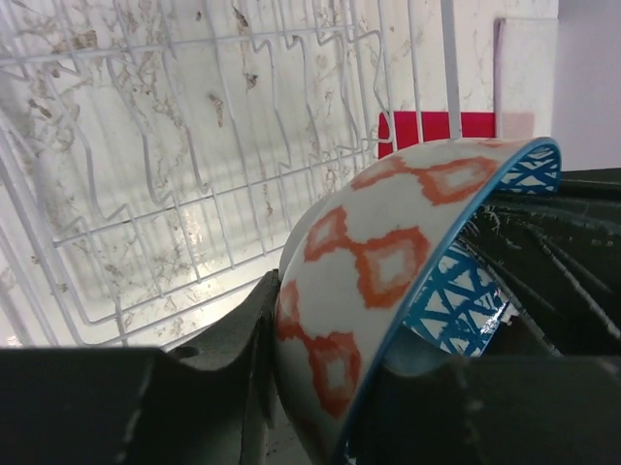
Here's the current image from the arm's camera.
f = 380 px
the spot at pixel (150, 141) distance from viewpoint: 28.1cm.
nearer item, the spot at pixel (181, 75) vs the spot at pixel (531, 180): The spot at pixel (531, 180).
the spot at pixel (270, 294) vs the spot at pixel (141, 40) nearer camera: The spot at pixel (270, 294).
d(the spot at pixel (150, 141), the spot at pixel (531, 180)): 25.4cm.
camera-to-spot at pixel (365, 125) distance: 39.0cm.
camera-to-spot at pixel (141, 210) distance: 28.6cm.
